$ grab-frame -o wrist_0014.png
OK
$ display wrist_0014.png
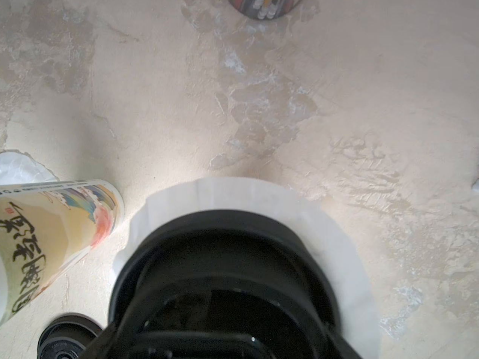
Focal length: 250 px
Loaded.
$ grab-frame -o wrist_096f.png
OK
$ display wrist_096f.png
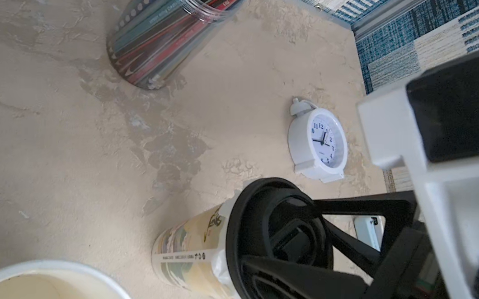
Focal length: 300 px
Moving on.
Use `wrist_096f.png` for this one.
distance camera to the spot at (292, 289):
0.156 meters.
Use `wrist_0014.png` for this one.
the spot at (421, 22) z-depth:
0.253 meters.
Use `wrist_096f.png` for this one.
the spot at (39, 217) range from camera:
0.266 meters.
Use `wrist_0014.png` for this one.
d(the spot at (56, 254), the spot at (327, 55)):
0.272 meters.
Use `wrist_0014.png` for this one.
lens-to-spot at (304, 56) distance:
0.254 meters.
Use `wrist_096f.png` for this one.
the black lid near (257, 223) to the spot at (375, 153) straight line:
0.092 meters.
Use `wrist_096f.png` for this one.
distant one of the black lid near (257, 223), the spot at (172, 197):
The spot at (172, 197).
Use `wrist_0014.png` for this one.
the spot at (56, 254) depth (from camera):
0.151 meters.
